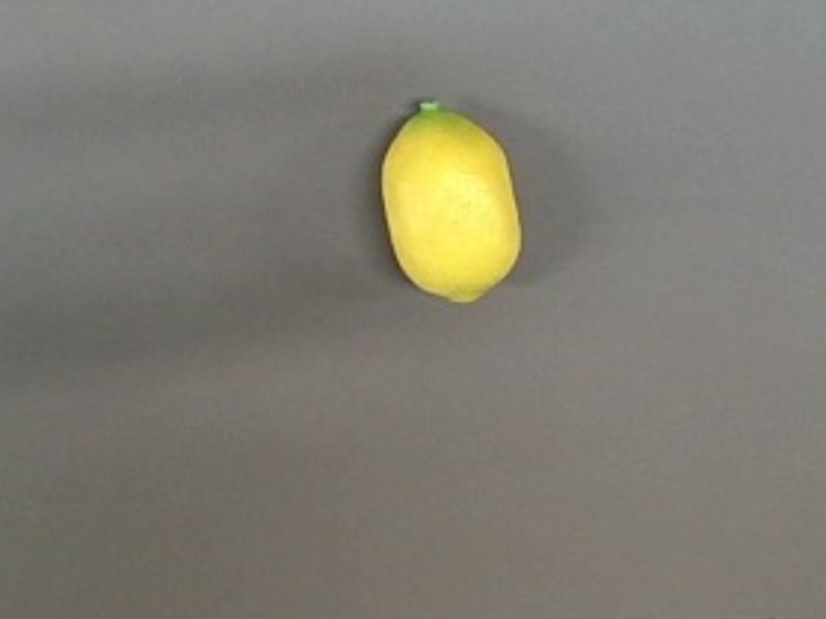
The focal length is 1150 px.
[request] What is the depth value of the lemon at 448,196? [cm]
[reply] 50.1 cm
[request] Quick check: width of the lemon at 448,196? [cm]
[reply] 5.7 cm
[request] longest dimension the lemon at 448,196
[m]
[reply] 0.094 m
